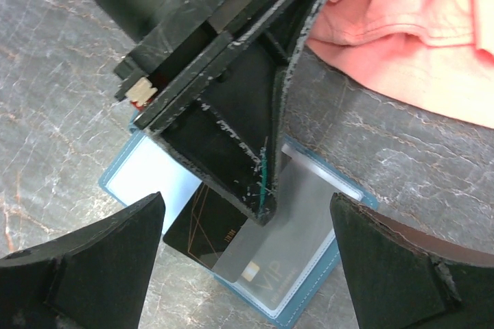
### How far would my fingertips travel in a straight line to get to the pink cloth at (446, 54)?
0.173 m.

